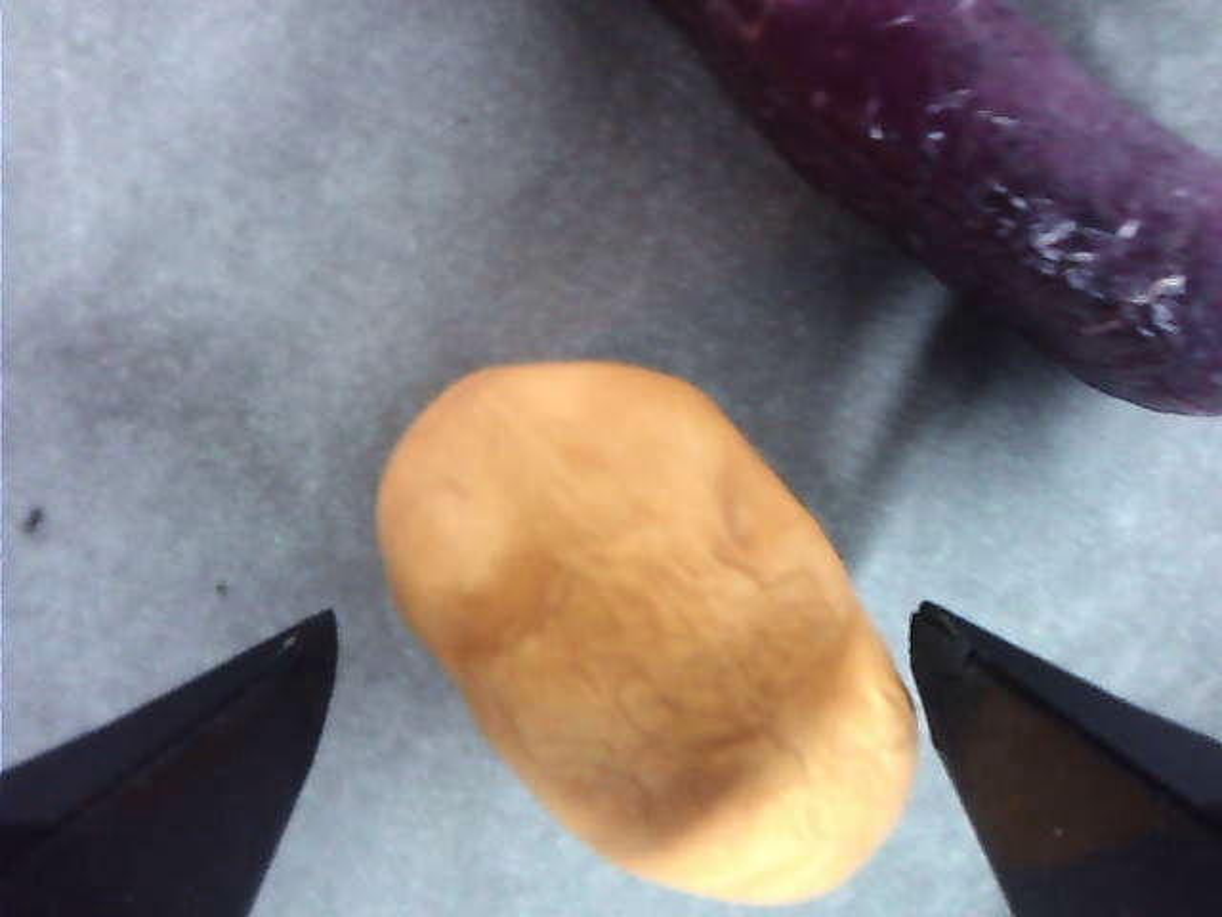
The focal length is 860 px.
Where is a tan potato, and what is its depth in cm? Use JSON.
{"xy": [652, 631], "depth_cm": 10.8}
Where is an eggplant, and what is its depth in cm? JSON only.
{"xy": [940, 115], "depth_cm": 13.0}
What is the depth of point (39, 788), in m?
0.081
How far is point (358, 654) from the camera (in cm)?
15.5
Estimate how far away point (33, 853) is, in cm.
7.2
